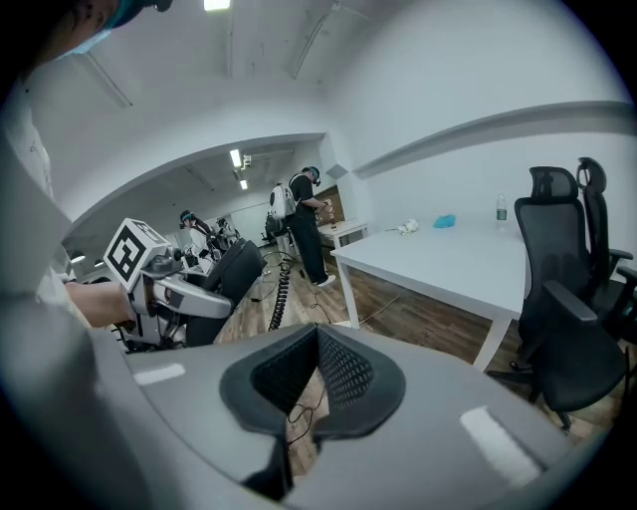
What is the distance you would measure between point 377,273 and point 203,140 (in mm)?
2228

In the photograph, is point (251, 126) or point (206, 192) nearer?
point (251, 126)

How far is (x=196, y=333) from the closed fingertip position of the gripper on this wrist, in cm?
18.4

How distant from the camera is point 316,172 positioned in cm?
197.8

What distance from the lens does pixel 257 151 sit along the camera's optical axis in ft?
10.862

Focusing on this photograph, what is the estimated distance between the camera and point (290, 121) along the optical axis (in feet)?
5.343

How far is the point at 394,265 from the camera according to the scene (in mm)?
621

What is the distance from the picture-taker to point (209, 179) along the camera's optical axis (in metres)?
4.272

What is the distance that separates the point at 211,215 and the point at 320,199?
4.141 meters

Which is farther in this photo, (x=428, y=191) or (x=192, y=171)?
(x=192, y=171)

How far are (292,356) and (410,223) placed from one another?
115.9 cm

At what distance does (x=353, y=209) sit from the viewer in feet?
7.144

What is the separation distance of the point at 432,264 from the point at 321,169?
2823 mm

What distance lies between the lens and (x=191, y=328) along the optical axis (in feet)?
0.523

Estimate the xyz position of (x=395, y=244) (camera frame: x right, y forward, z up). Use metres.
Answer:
(0.471, 0.862, 0.039)

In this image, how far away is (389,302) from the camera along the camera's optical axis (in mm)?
1438

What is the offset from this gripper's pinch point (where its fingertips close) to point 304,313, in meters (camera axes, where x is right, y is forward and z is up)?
(-0.159, 1.532, -0.659)

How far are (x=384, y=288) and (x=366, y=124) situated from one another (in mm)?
1960

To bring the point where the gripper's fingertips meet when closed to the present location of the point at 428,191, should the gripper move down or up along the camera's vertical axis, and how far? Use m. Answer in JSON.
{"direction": "up", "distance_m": 0.633}

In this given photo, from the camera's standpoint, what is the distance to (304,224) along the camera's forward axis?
76.37 inches

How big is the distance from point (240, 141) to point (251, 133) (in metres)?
0.168

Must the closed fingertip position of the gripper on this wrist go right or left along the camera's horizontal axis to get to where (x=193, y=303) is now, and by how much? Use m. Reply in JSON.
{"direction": "left", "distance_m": 0.139}

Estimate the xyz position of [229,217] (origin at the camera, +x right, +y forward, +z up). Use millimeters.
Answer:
(-3235, 4944, 1205)

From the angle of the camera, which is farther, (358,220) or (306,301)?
(358,220)

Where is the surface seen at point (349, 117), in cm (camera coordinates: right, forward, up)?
(40.6, 155.9, 174.0)

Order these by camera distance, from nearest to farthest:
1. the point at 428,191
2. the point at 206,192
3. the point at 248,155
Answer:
the point at 428,191 < the point at 248,155 < the point at 206,192

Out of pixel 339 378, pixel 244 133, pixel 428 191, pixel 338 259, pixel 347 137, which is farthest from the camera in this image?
pixel 347 137
